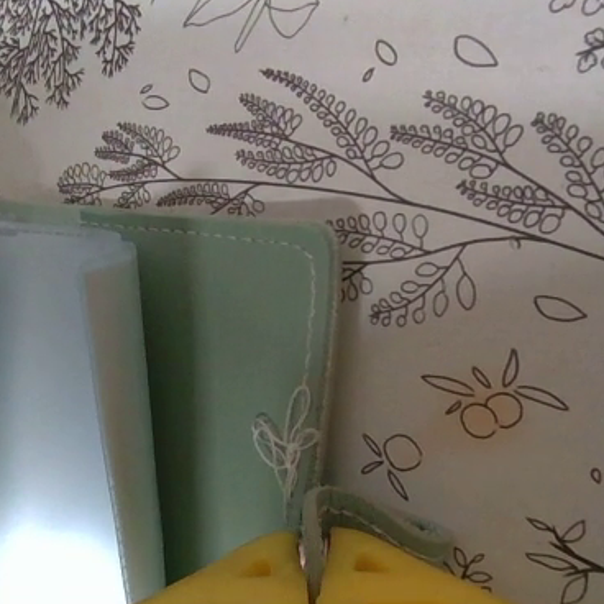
Left or right: where is the card holder at (x=235, y=342) relative to the jaws? left
How far does the hand have to reach forward to get level with the card holder at (x=235, y=342)? Report lengths in mm. Number only. 27
